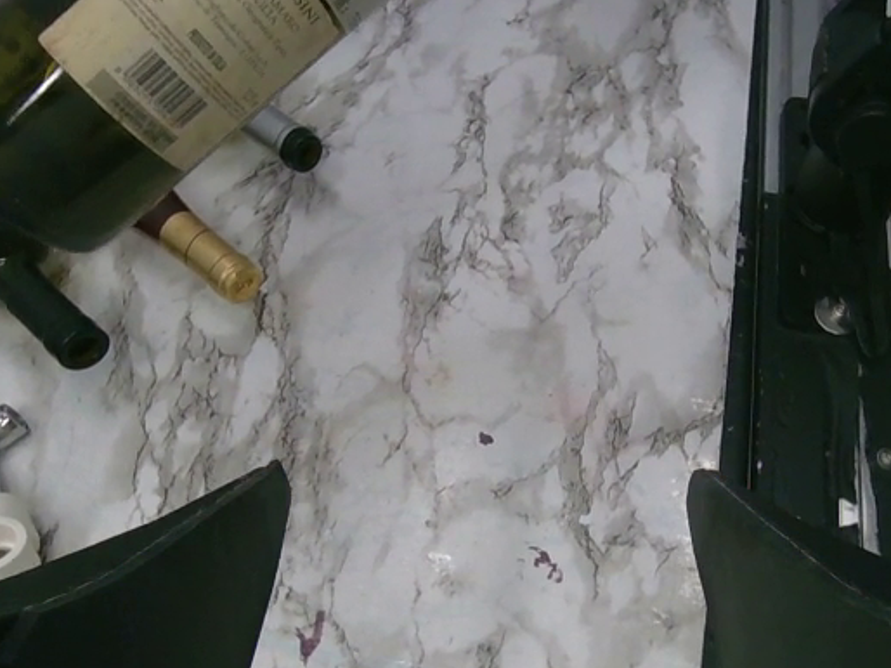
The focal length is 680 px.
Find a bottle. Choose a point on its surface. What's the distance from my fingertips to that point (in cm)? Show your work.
Where the fingertips would meet: at (486, 487), depth ≈ 14.9 cm
Bottle: at (231, 275), depth ≈ 41.2 cm
Ahead = object depth − fingertip depth = 41.2 − 14.9 = 26.3 cm
Right of the fingertips ≈ -16.7 cm
Down from the fingertips ≈ -9.5 cm
Total distance = √(ahead² + right² + down²) = √(26.3² + (-16.7)² + (-9.5)²) = 32.6 cm
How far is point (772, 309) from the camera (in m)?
0.45
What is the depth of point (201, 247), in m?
0.42
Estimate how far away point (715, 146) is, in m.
0.50
